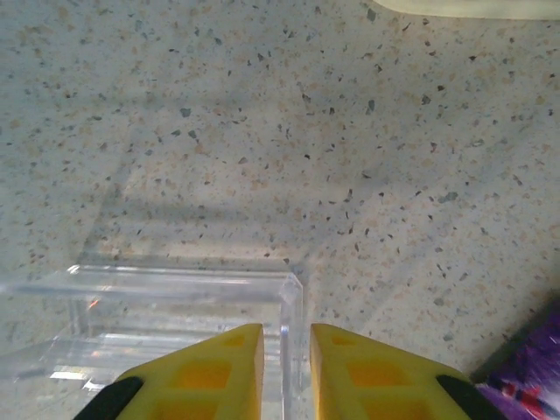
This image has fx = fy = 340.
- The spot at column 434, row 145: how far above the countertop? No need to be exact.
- 0 millimetres
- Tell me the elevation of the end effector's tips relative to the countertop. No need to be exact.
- 53 millimetres
